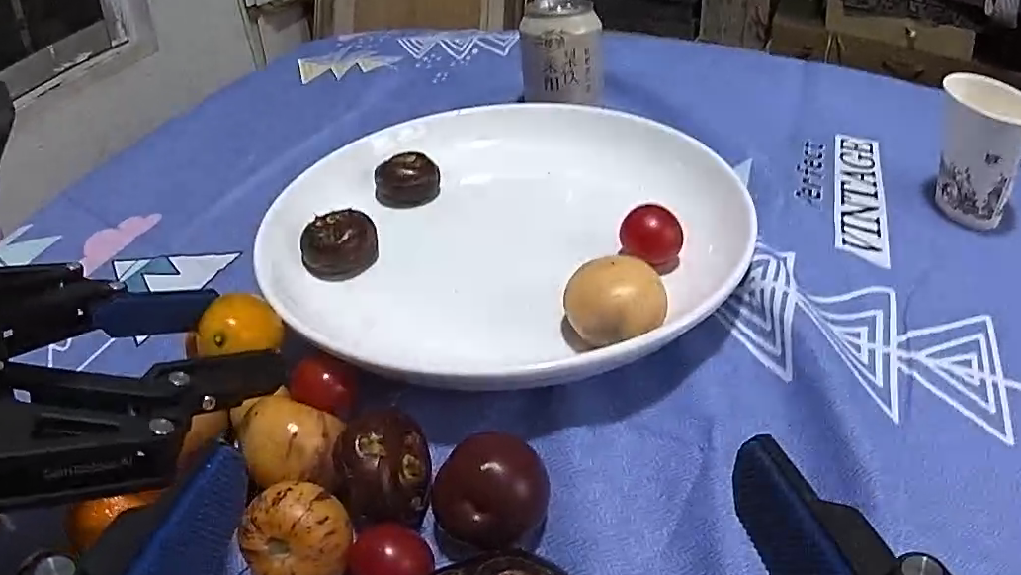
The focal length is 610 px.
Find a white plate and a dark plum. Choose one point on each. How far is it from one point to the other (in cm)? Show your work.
White plate: pixel (724, 211), depth ≈ 30.4 cm
Dark plum: pixel (489, 490), depth ≈ 18.3 cm
Difference across the image ≈ 15.9 cm
Depth difference = 30.4 - 18.3 = 12.1 cm
Straight-line distance = √(difference across the image² + depth difference²) = √(15.9² + 12.1²) = 20.0 cm
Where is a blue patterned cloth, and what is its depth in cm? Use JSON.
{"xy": [931, 487], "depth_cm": 18.1}
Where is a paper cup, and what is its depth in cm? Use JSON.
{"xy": [981, 149], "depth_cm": 27.9}
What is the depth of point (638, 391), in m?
0.247
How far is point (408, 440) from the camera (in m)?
0.207
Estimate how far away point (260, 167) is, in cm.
46.6
